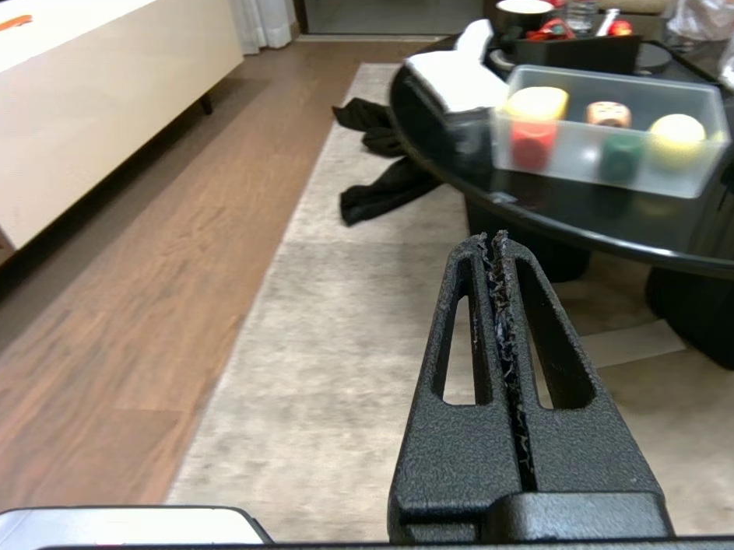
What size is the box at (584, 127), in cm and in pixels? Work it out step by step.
Physical size ≈ 25.5 cm
Edges: (490, 116), (727, 145)
Size in the image = √((727 − 490)² + (145 − 116)²) = 239 px
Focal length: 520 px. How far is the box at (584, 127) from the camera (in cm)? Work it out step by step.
Distance = focal length × physical size / size in the image = 520 × 25.5 / 239 = 55.5 cm
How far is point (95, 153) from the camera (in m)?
1.214
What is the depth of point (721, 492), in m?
0.750
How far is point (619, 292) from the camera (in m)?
1.080
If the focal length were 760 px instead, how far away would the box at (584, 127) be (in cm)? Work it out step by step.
Distance = focal length × physical size / size in the image = 760 × 25.5 / 239 = 81.1 cm
